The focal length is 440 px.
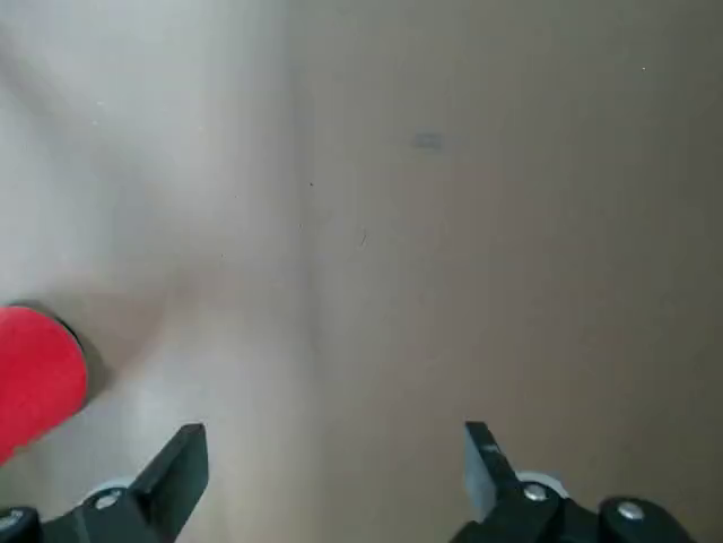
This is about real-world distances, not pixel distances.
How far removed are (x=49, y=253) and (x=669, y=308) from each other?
846mm

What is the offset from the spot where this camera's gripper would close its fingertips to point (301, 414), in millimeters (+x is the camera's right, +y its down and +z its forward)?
(-79, 146, 464)

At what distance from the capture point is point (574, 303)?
22.88 inches

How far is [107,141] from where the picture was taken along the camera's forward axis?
1.892 ft

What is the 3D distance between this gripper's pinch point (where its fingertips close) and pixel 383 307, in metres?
0.439

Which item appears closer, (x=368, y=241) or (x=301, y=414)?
(x=368, y=241)

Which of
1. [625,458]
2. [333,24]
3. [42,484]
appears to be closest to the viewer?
[333,24]

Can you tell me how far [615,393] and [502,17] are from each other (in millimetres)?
514

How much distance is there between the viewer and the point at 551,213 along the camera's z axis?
0.565m

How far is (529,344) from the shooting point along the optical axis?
59.1 centimetres

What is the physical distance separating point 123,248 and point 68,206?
0.305ft

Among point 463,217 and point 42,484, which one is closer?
point 463,217

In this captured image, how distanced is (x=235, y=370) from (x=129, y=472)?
0.233 metres

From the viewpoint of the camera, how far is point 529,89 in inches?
21.44

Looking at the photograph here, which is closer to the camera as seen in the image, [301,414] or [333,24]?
[333,24]

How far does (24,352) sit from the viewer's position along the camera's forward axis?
0.528 m

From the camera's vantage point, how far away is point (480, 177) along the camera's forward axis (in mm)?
563

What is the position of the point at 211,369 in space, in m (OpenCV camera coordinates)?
(-0.213, 0.135, 0.616)

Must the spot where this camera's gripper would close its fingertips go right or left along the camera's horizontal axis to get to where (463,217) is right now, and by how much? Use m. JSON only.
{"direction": "right", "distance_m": 0.140}

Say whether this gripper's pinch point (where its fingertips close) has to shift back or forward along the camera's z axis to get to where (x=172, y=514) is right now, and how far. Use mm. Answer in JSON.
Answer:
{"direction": "back", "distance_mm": 37}

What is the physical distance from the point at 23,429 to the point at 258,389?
0.275 metres

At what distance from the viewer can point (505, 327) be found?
589 millimetres

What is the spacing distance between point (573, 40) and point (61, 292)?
75.5 cm

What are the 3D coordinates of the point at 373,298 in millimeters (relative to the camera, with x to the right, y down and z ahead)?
(14, 33, 591)

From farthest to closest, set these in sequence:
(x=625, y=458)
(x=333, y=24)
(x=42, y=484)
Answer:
(x=42, y=484)
(x=625, y=458)
(x=333, y=24)

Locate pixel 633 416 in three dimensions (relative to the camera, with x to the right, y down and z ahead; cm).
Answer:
(37.4, 19.8, 60.0)

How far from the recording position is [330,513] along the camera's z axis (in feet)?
2.098
